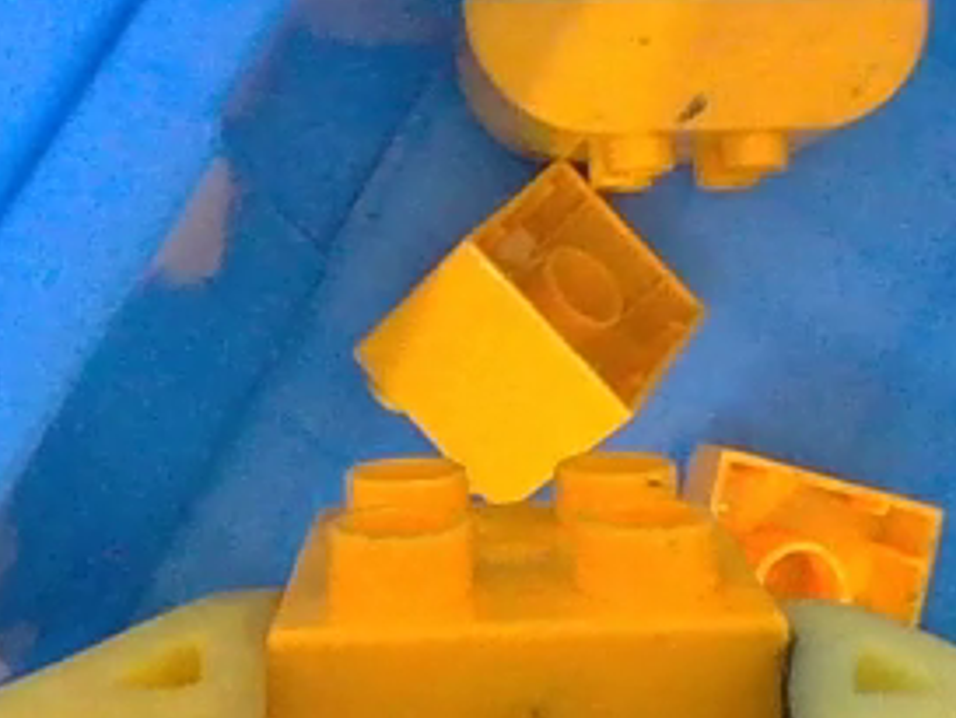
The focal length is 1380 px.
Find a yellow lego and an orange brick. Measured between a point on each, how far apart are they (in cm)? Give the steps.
Yellow lego: at (548, 323), depth ≈ 18.0 cm
Orange brick: at (821, 541), depth ≈ 19.1 cm
Difference in the image plane ≈ 5.0 cm
Depth difference = 19.1 - 18.0 = 1.1 cm
Total distance = sqrt(difference in the image plane^2 + depth difference^2) = sqrt(5.0^2 + 1.1^2) = 5.1 cm
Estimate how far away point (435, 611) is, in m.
0.080
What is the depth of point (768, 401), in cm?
21.0
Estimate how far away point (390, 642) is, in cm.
7.7
